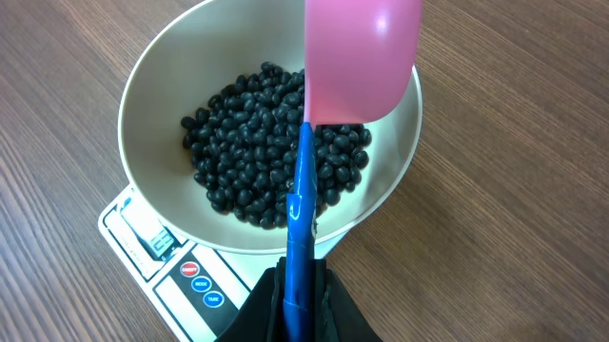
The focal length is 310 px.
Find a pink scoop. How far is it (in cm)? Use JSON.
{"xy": [360, 31], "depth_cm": 10.0}
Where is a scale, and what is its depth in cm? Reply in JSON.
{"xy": [195, 279], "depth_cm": 22.4}
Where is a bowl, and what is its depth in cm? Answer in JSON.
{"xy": [231, 33], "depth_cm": 21.7}
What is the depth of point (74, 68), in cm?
32.3
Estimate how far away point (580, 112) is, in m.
0.26
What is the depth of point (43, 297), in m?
0.25
